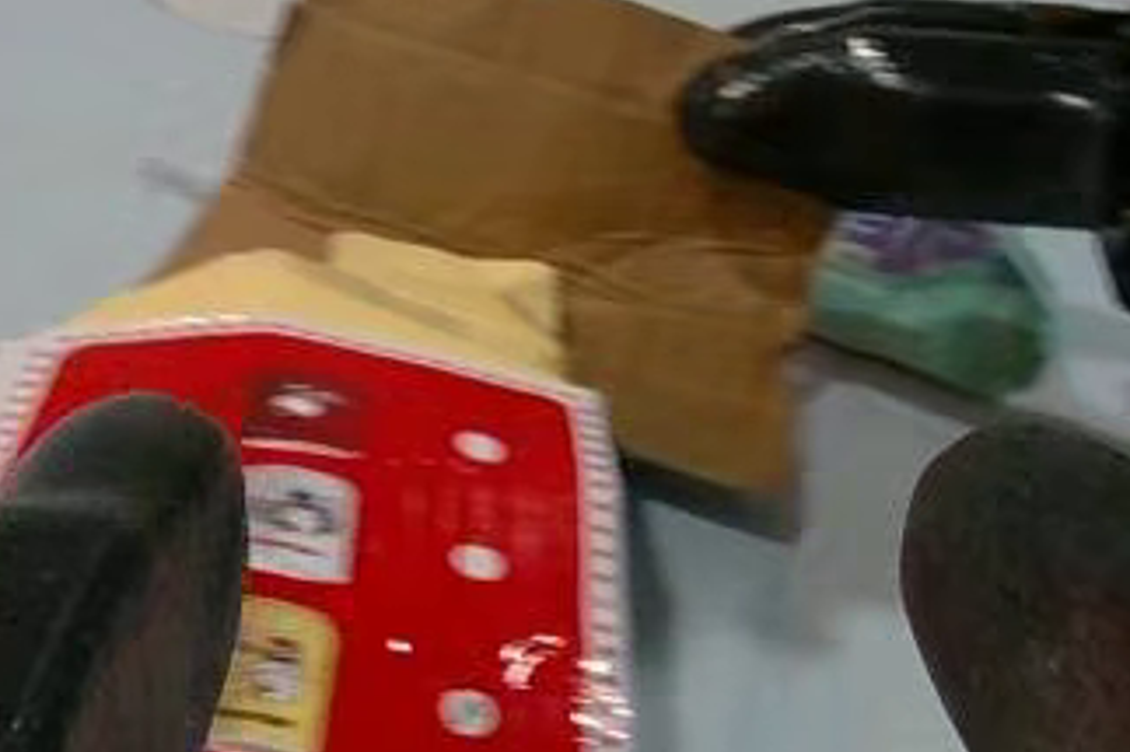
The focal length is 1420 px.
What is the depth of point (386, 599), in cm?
16.6
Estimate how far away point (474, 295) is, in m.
0.25
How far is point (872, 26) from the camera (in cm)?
23.1
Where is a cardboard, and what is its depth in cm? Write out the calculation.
Pixel: (460, 106)
Edges: (268, 74), (807, 298)
Size in the image = √((807 - 268)² + (298 - 74)²) = 584 px
Actual size ≈ 10.5 cm
Depth = focal length × actual size / size in the image = 1420 × 10.5 / 584 = 25.5 cm
